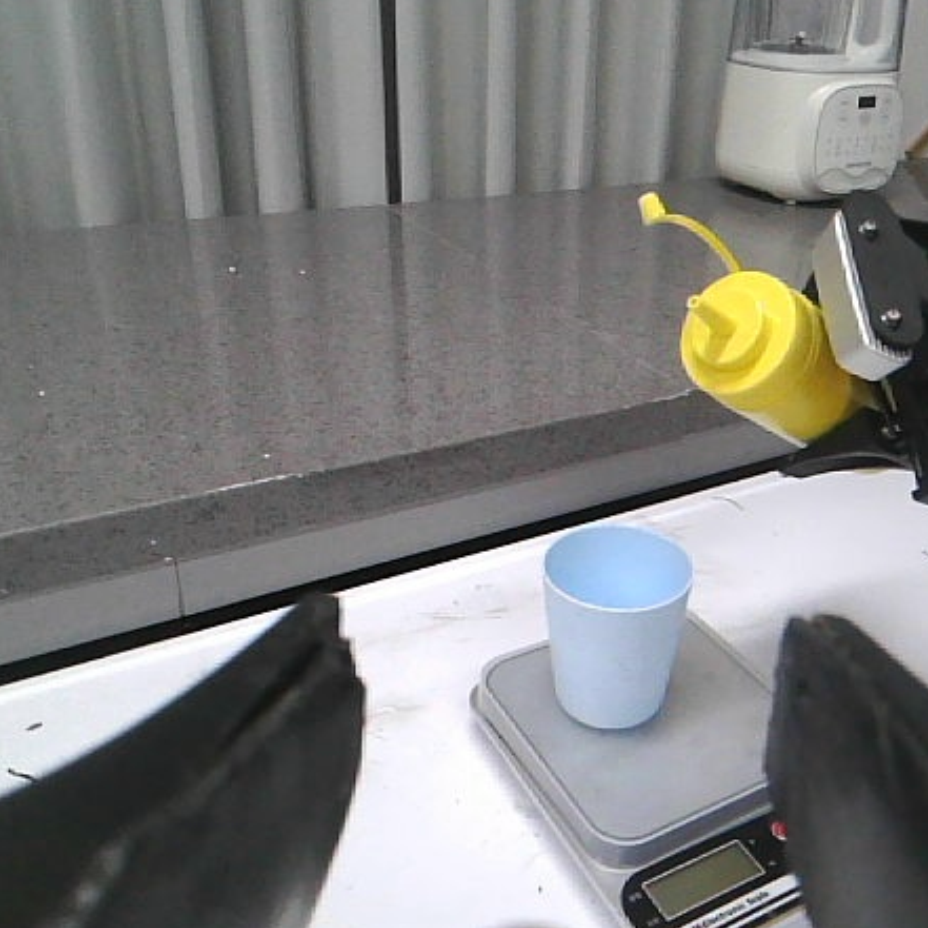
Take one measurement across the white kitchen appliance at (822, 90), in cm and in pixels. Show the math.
Actual size ≈ 21.8 cm
Edges: (724, 87), (897, 93)
Apparent size = sqrt((897 - 724)^2 + (93 - 87)^2) = 173 px
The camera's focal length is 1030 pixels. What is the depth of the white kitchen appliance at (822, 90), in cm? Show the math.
Distance = focal length * actual size / apparent size = 1030 * 21.8 / 173 = 129.8 cm
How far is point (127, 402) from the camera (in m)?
0.719
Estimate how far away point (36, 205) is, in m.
1.096
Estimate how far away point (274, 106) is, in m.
1.157
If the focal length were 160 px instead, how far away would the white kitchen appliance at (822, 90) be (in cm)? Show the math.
Distance = focal length * actual size / apparent size = 160 * 21.8 / 173 = 20.2 cm
